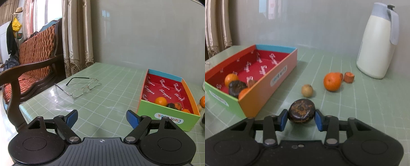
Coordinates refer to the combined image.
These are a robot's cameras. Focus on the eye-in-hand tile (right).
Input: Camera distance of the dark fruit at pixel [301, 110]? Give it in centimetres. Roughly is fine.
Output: 13 centimetres
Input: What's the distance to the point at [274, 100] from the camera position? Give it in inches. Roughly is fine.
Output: 8 inches
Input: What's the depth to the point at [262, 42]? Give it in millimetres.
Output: 522 millimetres
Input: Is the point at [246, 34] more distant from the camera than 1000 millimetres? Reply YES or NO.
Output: NO
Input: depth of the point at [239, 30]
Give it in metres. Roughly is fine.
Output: 0.51 metres
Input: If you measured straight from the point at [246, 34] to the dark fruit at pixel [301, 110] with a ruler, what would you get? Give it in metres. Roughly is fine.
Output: 0.64 metres
